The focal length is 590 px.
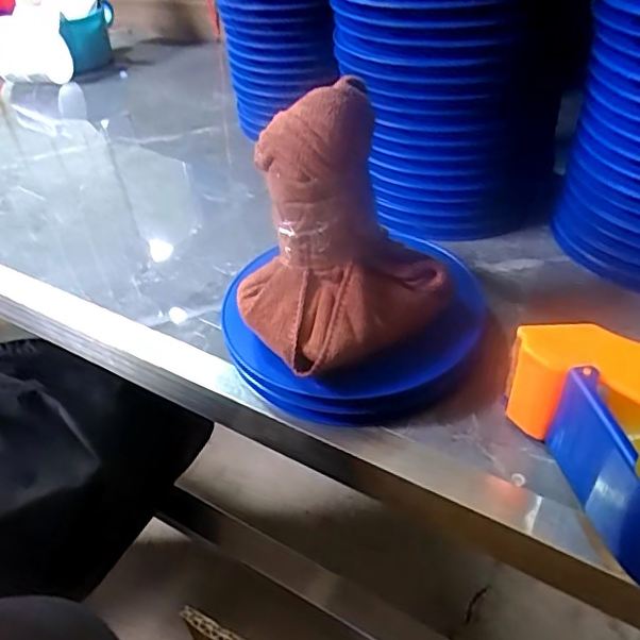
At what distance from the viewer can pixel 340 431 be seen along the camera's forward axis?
34.7 cm

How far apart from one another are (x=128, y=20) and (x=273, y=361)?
39.65 inches

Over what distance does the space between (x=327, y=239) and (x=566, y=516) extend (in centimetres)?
19.3

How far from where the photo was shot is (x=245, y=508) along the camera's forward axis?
0.834 m

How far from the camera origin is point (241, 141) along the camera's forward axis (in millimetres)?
662

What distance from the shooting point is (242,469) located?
0.888 metres

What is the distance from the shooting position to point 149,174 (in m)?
0.632

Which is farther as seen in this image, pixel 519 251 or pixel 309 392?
pixel 519 251

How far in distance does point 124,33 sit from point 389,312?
37.33 inches

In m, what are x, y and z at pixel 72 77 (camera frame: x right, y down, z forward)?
(-0.373, -0.366, 0.891)

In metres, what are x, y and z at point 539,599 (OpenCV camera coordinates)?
(0.262, 0.333, 0.705)

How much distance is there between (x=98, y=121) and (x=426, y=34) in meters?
0.685

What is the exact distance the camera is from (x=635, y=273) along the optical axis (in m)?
0.426

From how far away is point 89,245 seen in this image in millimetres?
525

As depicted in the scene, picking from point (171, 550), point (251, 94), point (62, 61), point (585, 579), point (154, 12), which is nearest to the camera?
point (585, 579)

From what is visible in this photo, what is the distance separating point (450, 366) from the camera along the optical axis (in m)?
0.356

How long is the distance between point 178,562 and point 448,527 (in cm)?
55.2

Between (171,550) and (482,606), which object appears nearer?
(482,606)

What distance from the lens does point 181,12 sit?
1000 millimetres

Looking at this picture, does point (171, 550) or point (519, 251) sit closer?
point (519, 251)

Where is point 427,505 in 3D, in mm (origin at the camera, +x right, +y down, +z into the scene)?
(59, 101, 323)

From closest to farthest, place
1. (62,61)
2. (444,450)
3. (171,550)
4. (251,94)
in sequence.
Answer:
(444,450), (251,94), (171,550), (62,61)

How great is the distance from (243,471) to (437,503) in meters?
0.600
